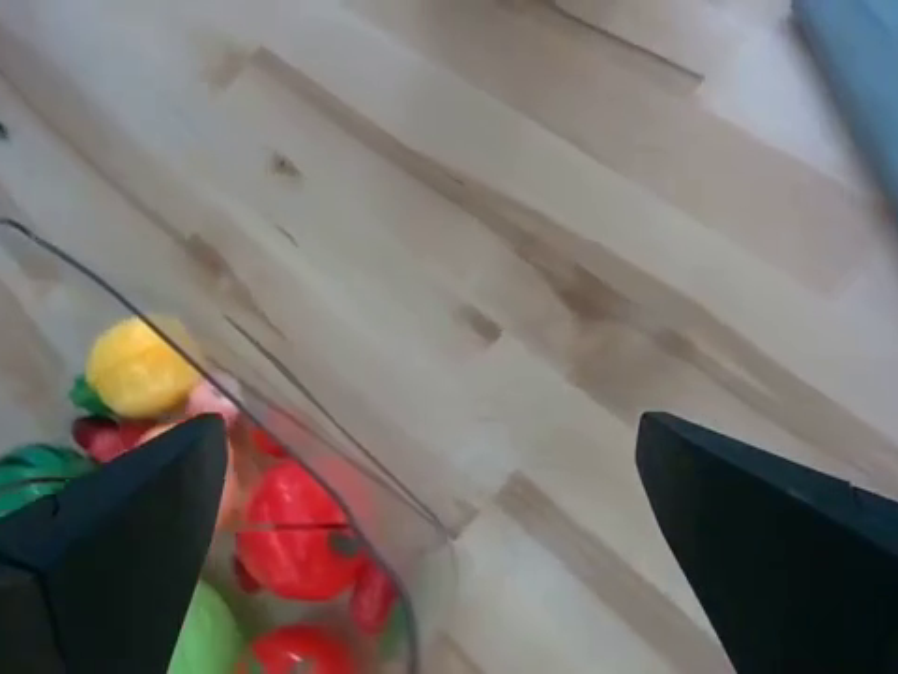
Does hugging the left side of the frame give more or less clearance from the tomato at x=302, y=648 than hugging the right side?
less

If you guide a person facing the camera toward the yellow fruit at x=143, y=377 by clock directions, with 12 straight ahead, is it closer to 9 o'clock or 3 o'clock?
3 o'clock

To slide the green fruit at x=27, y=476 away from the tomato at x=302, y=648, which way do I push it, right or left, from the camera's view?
left

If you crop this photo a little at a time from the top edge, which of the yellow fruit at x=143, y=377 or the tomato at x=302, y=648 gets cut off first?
the yellow fruit

